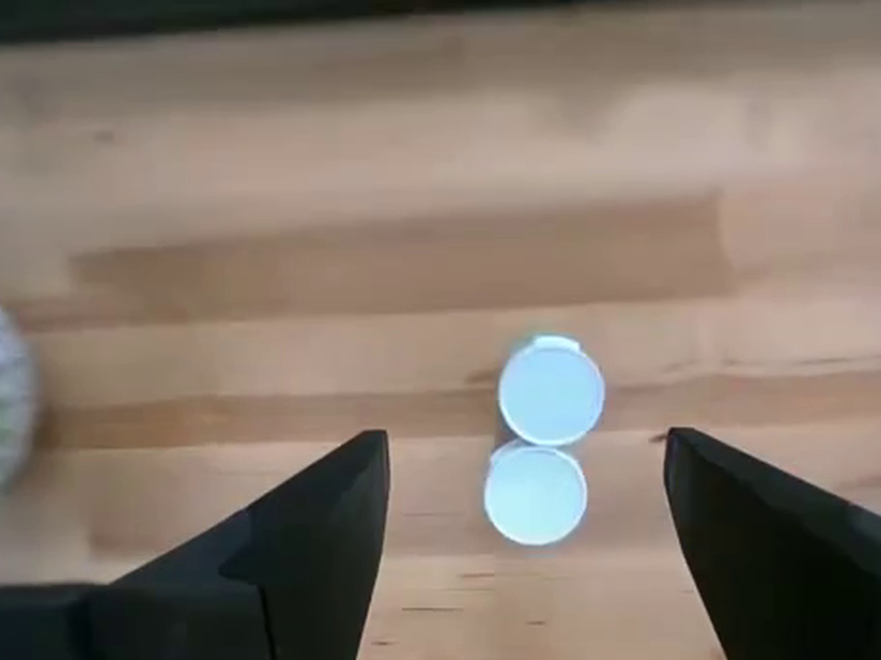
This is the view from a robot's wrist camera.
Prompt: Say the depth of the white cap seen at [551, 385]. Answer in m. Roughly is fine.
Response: Around 0.16m

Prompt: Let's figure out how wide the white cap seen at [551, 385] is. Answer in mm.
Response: Around 26mm

